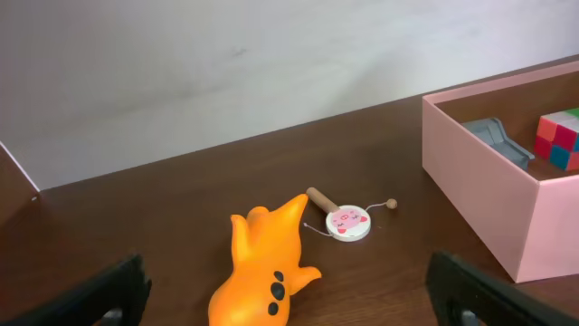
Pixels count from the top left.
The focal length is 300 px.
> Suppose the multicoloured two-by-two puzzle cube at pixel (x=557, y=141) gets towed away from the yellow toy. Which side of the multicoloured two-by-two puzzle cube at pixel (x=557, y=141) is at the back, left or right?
left
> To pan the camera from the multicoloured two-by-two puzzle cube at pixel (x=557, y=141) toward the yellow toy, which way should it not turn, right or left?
right
